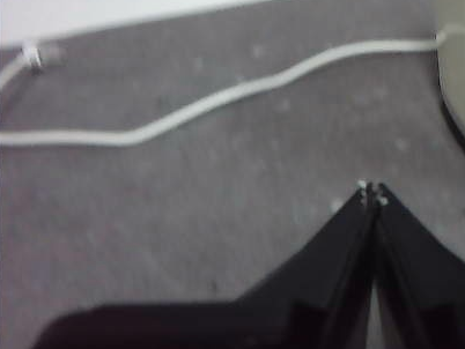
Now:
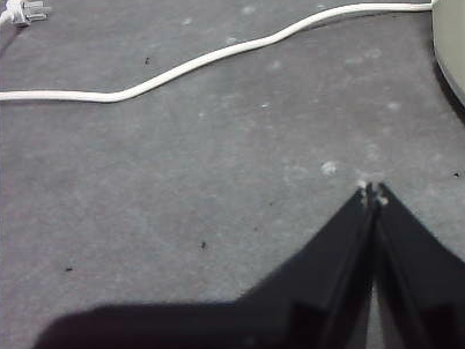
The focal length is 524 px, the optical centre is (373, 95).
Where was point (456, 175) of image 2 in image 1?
[464, 212]
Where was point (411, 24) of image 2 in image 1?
[417, 63]
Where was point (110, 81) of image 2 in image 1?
[123, 123]
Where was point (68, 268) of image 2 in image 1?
hidden
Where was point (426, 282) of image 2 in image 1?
on the gripper
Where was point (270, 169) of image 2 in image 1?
[280, 209]
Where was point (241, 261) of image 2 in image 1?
hidden
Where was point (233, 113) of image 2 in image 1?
[243, 153]
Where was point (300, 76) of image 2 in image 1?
[308, 116]
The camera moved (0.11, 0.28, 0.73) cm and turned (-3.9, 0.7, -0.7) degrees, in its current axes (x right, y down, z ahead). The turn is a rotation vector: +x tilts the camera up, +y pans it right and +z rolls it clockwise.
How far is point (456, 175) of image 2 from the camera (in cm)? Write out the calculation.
In image 1: (464, 212)
Lens distortion: small
With the camera's turn undone = (464, 212) rotated by (3.9, -0.7, 0.7) degrees = (455, 176)
Disparity in x = 455 − 456 = -1 px, too small to triangulate
Depth ≈ 31.0 cm
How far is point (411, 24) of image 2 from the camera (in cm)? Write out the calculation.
In image 1: (417, 63)
Lens distortion: small
With the camera's turn undone = (417, 63) rotated by (3.9, -0.7, 0.7) degrees = (411, 28)
Disparity in y = 28 − 24 = 4 px, too small to triangulate
Depth ≈ 49.0 cm
